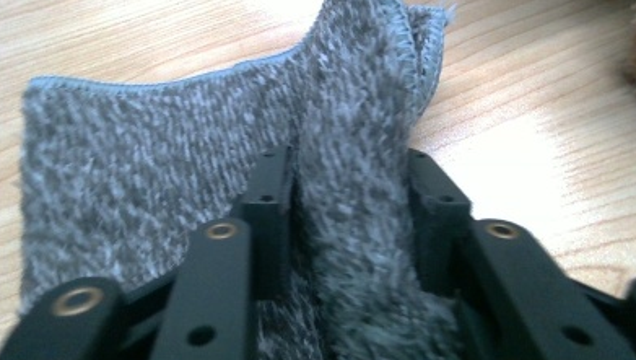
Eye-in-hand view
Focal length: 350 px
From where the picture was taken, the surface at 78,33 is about 173 millimeters away.
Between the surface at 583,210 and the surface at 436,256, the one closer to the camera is the surface at 436,256.
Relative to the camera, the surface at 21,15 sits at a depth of 186 millimeters.
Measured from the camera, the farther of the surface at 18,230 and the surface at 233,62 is the surface at 233,62.
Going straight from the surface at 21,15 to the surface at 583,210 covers 267 millimeters.
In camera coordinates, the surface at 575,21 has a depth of 143 millimeters.
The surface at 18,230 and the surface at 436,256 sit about 127 millimeters from each other.
